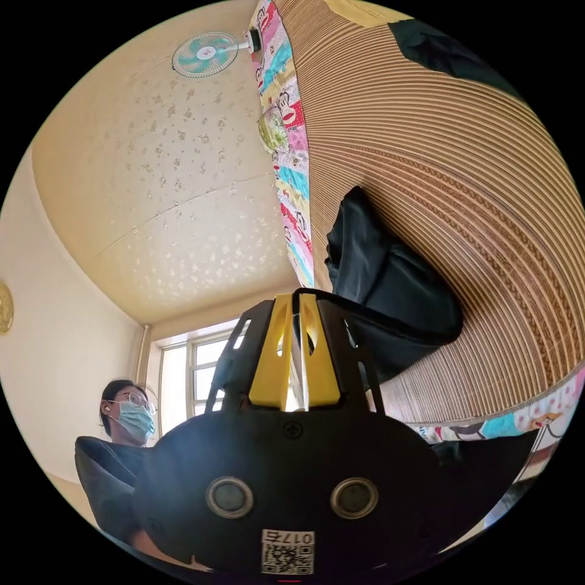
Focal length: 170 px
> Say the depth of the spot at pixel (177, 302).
217.5 cm from the camera.
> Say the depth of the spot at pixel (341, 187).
44.2 cm from the camera.
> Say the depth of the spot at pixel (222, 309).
234.1 cm from the camera.
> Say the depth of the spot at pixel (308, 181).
67.8 cm from the camera.
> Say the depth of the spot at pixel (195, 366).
213.7 cm from the camera.
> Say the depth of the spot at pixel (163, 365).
221.3 cm from the camera.
